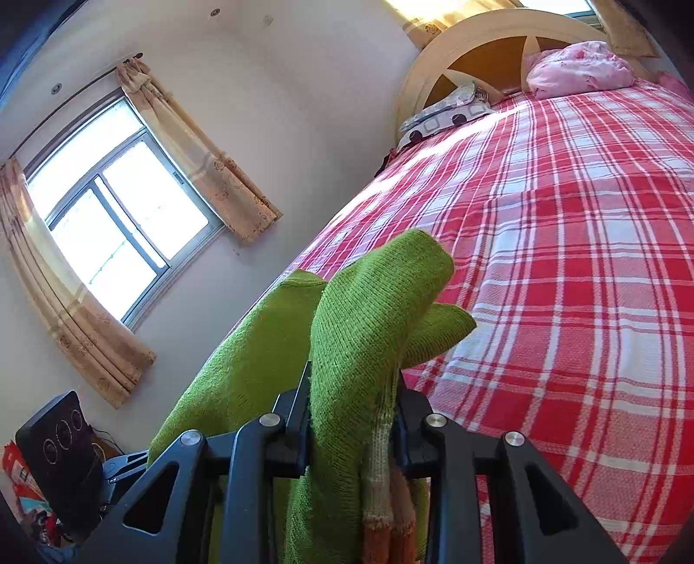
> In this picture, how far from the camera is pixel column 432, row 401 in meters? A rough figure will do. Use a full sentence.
The z-distance from the camera to pixel column 432, row 401 is 0.22 m.
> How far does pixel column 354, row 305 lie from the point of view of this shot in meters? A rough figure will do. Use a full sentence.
Measured from the camera, pixel column 354, row 305 is 0.10 m away.
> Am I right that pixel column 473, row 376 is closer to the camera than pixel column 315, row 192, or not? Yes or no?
yes
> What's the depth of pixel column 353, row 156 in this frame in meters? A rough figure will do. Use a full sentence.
Looking through the camera, pixel column 353, row 156 is about 2.06 m away.
